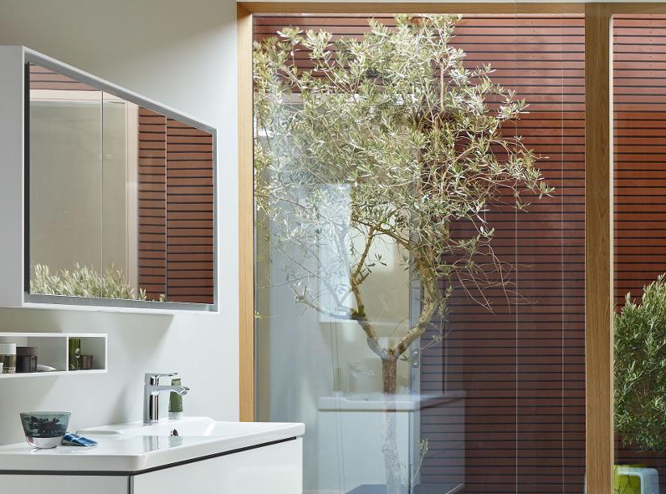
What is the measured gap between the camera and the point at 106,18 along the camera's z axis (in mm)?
4581

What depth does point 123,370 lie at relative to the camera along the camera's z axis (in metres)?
4.56

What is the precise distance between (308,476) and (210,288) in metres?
1.05

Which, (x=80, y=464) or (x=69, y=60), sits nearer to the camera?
(x=80, y=464)

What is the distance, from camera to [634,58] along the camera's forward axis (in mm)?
3348

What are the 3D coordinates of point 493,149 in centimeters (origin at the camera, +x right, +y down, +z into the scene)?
(62, -38, 487)

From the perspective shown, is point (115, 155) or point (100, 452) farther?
point (115, 155)

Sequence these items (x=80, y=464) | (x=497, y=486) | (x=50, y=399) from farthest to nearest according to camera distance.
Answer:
(x=497, y=486) → (x=50, y=399) → (x=80, y=464)

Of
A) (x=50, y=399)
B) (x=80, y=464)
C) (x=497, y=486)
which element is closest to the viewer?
(x=80, y=464)

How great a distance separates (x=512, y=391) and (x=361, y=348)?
0.77 meters

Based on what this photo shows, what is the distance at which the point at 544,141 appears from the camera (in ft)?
12.8

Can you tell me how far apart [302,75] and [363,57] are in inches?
13.1

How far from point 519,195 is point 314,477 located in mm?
1751

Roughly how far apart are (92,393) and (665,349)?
203cm

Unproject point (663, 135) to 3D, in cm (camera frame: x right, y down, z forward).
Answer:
(87, -30, 329)

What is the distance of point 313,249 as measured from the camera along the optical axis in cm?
564

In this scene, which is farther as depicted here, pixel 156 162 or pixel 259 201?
pixel 259 201

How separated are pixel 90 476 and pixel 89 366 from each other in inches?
25.8

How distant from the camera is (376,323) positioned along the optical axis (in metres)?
5.52

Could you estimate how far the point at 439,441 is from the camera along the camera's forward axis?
17.3ft

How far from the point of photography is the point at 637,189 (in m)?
3.32

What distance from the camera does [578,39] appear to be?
341cm

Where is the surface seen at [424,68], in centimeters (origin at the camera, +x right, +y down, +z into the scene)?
(40, -76, 544)
